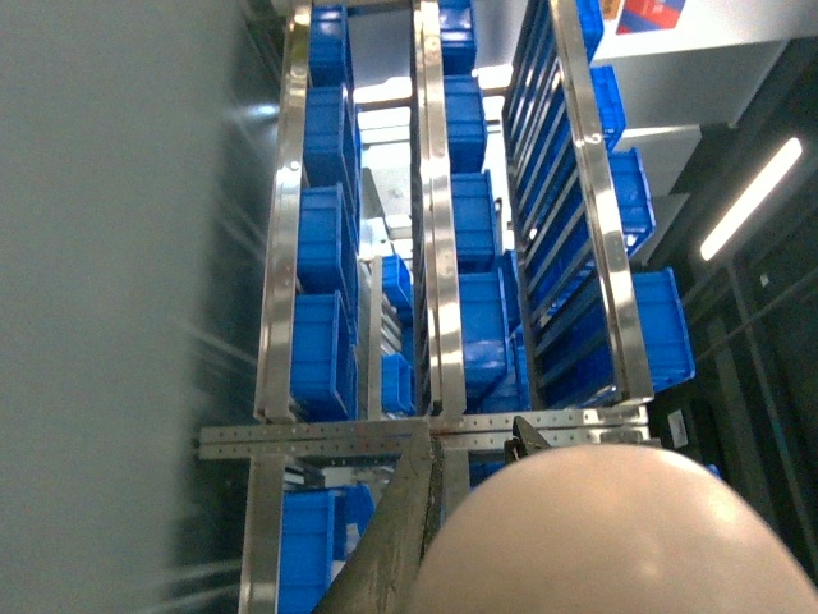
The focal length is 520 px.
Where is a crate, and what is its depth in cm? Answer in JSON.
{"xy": [476, 239], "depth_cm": 177.5}
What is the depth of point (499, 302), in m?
1.680
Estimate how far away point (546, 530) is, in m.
0.068
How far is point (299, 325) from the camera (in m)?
1.722
